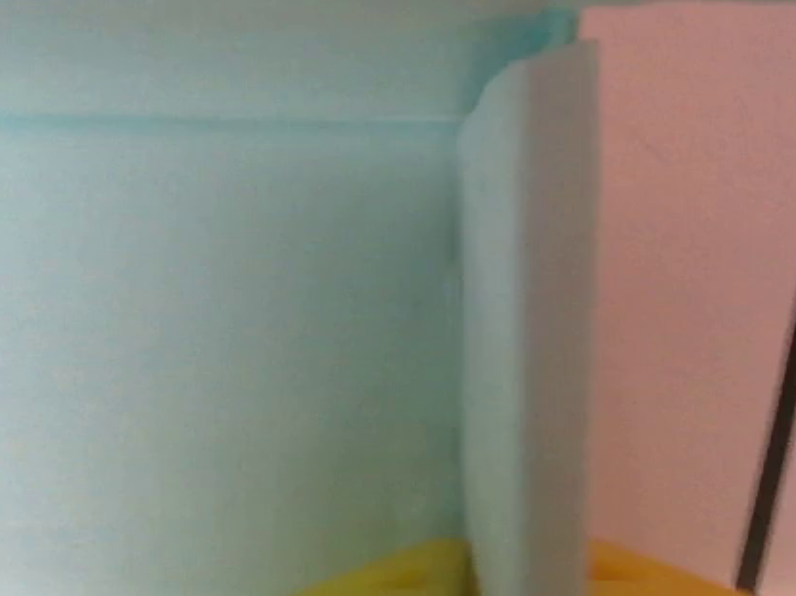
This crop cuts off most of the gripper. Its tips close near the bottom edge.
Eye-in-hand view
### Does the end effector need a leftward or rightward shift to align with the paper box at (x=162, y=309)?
left

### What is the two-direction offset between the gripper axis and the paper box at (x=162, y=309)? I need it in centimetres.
4.0 centimetres left, 3.2 centimetres up

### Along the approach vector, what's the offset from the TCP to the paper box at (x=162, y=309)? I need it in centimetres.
roughly 1.1 centimetres

